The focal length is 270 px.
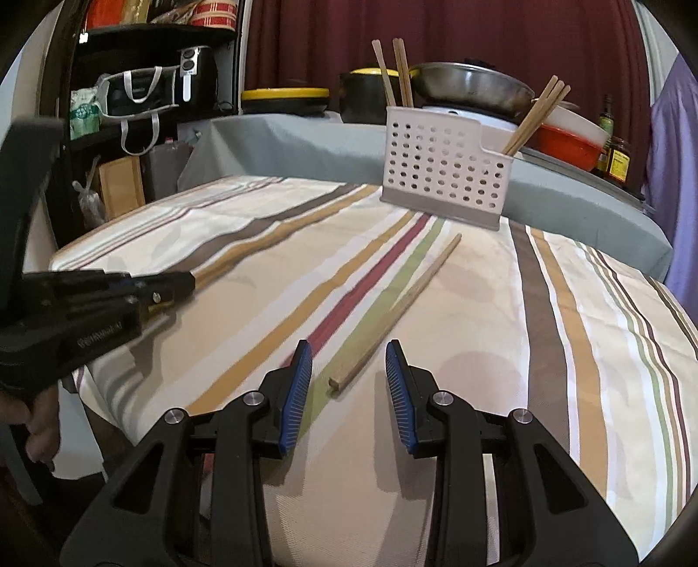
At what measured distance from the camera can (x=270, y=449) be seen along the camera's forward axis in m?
0.064

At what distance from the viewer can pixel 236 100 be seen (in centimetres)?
91.5

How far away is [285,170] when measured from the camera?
633mm

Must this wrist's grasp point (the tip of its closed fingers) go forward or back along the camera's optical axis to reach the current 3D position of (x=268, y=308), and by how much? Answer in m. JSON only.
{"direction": "forward", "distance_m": 0.042}

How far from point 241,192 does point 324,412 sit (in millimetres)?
411

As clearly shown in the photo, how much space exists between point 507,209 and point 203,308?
0.509 meters

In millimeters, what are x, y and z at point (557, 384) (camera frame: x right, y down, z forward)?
(126, 62, 118)

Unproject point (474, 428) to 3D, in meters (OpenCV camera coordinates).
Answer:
(0.036, 0.042, 0.063)

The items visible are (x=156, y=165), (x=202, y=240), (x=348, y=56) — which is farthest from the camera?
(x=348, y=56)

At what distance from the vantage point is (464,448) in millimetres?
56

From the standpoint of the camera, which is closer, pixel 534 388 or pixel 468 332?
pixel 534 388

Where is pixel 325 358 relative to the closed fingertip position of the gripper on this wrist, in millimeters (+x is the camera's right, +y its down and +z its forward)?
(-14, 4, 10)

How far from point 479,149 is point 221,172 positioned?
0.719 meters

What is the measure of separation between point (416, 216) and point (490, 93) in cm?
37.3

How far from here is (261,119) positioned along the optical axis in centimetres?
61.5

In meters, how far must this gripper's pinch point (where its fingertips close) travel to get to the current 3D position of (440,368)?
0.050

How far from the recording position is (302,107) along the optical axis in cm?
68.1

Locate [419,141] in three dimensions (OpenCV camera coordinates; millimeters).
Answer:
(95, -191, 323)

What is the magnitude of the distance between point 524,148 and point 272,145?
2.017ft

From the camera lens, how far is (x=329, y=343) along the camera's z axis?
149 mm

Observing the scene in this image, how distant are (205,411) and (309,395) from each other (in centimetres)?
5.2

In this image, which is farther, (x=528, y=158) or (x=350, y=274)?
(x=528, y=158)

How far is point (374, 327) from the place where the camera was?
0.161 m

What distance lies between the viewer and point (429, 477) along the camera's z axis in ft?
0.277

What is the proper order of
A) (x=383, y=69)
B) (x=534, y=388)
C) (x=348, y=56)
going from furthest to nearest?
1. (x=348, y=56)
2. (x=383, y=69)
3. (x=534, y=388)

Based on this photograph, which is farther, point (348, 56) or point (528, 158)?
point (348, 56)

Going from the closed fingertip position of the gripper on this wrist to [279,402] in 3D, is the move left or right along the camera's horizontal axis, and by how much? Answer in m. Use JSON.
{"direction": "left", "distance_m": 0.024}
